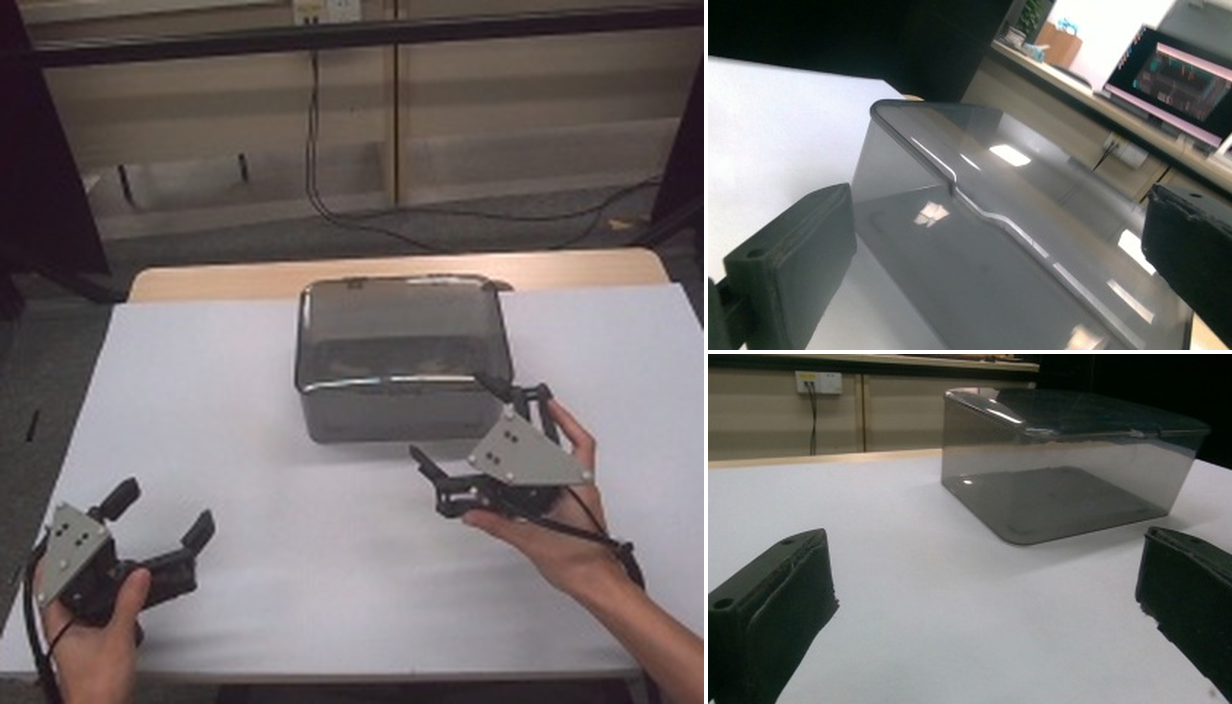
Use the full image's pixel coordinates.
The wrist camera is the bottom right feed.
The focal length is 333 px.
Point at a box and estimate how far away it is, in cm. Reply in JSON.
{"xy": [1062, 471], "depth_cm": 26.2}
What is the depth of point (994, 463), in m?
0.284
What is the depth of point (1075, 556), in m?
0.280
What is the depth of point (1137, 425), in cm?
27.9
